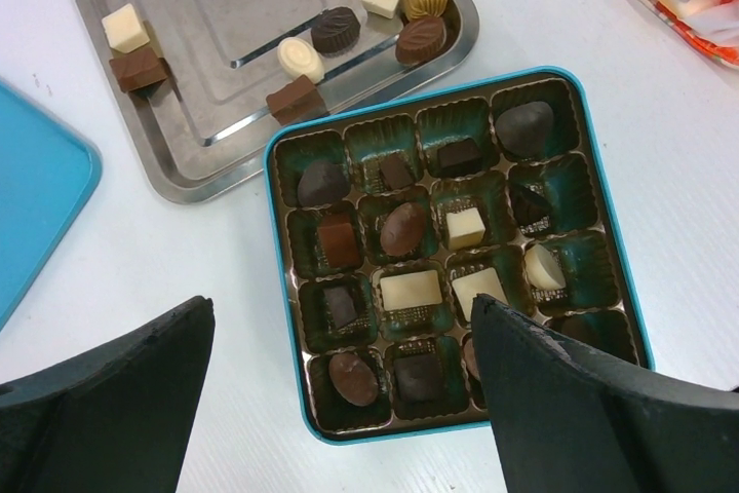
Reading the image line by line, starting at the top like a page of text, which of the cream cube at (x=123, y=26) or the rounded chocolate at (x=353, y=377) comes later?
the rounded chocolate
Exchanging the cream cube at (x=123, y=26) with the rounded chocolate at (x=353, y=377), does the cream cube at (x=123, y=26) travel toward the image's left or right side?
right
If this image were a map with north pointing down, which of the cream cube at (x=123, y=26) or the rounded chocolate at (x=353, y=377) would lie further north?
the rounded chocolate
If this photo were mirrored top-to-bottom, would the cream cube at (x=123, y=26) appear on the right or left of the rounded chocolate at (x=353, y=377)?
left
